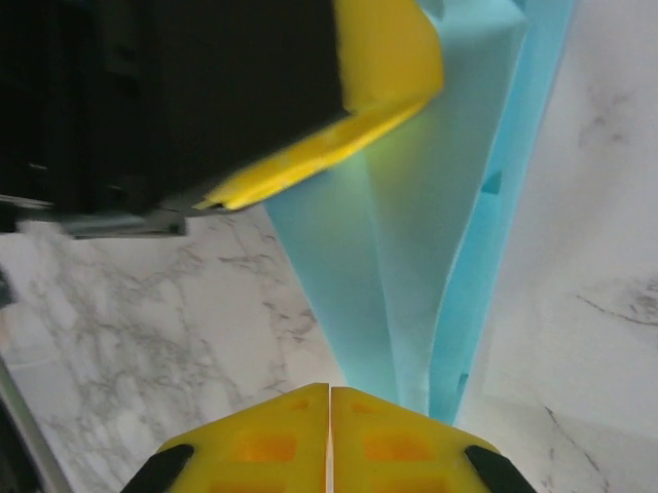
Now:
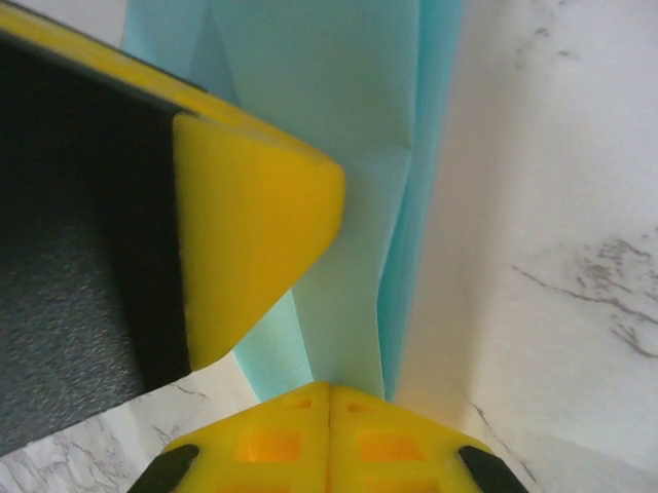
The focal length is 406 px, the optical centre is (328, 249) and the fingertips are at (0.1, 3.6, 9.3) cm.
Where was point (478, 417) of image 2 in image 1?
[548, 417]
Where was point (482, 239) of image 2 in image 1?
[552, 274]
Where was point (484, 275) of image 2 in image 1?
[553, 302]
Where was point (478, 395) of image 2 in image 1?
[548, 398]
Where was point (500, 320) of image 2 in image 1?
[566, 338]
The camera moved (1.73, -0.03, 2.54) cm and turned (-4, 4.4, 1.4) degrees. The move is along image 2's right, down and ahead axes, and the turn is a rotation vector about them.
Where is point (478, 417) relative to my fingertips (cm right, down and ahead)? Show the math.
Same point in image 1: (548, 417)
Lens distortion: small
Without the rotation = (548, 417) rotated by (4, -4.4, -1.4) degrees = (508, 375)
Disparity in y = 375 - 417 = -42 px
Pixels from centre = 375 - 249 = 126 px
Depth = (focal length * move down - pixels from centre * move ahead) / disparity = (406 * (-0.03) - 126 * 2.54) / (-42) = (-12.18 - 320.04) / (-42) = -332.22 / (-42) = 7.9 cm
Right of the camera = (x - centre x) * depth / focal length = (478 - 328) * 7.9 / 406 = 2.9 cm
Down from the camera = (y - centre y) * depth / focal length = (417 - 249) * 7.9 / 406 = 3.3 cm
From the fingertips = (right, down, depth) - fingertips = (2.9, 3.3, 7.9) - (0.1, 3.6, 9.3) = (2.8, -0.3, -1.4) cm
Between the fingers? maybe
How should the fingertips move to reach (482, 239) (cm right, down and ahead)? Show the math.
Same point in image 1: (552, 274)
Lens distortion: small
Without the rotation = (552, 274) rotated by (4, -4.4, -1.4) degrees = (513, 240)
Disparity in x = 513 - 482 = 31 px
Pixels from centre = 513 - 328 = 185 px
Depth = (focal length * move right - pixels from centre * move ahead) / disparity = (406 * 1.73 - 185 * 2.54) / 31 = (702.38 - 469.9) / 31 = 232.48 / 31 = 7.5 cm
Right of the camera = (x - centre x) * depth / focal length = (482 - 328) * 7.5 / 406 = 2.8 cm
Down from the camera = (y - centre y) * depth / focal length = (239 - 249) * 7.5 / 406 = -0.2 cm
From the fingertips = (right, down, depth) - fingertips = (2.8, -0.2, 7.5) - (0.1, 3.6, 9.3) = (2.7, -3.8, -1.8) cm
Between the fingers? no
